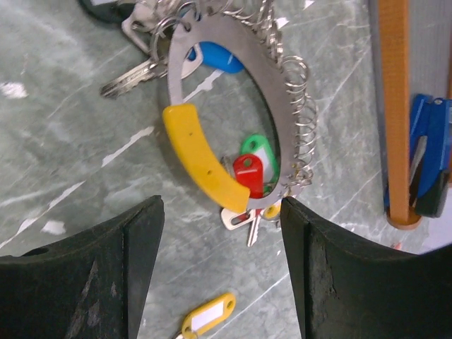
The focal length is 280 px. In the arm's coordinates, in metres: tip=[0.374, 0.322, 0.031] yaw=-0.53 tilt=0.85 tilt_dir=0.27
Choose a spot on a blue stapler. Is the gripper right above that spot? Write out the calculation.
Blue stapler: pixel (429, 116)
Spot straight below the gripper: (215, 193)
Error right in the image ≈ 0.309 m
Error up in the image ≈ 0.020 m
Image right, in the arm's axes = (cos(yaw), sin(yaw)) = (cos(-0.53), sin(-0.53)) = (0.863, -0.506)
Image up, in the arm's axes = (-sin(yaw), cos(yaw)) = (0.506, 0.863)
Move = error right × image right + error up × image up = 0.309 × (0.863, -0.506) + 0.020 × (0.506, 0.863) = (0.277, -0.139) m
Target = tip + move = (0.374, 0.322) + (0.277, -0.139) = (0.651, 0.183) m
Length of the move = √(0.277² + (-0.139)²) = 0.310 m
Lined up (within 0.02 m)? 0.310 ≥ 0.02, so no
